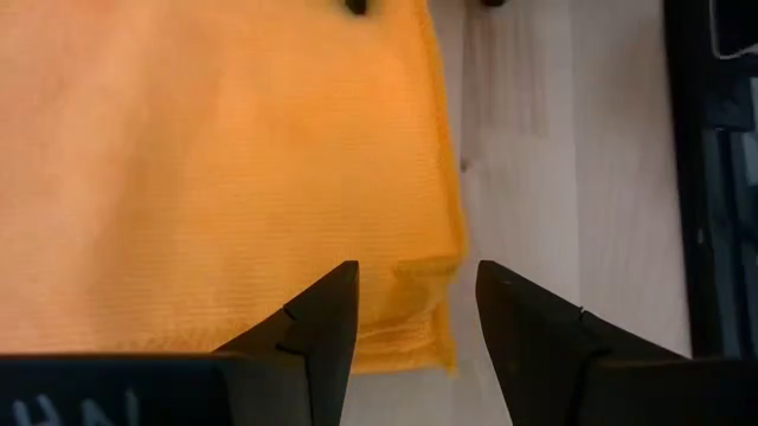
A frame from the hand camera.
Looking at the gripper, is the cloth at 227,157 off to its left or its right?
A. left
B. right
A
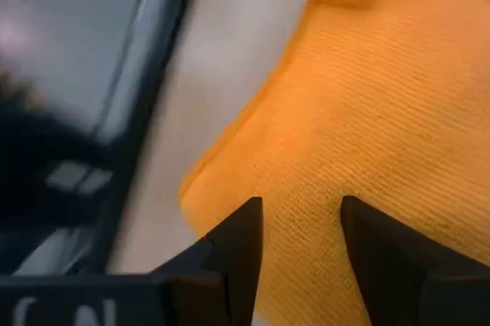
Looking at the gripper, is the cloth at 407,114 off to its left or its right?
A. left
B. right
B
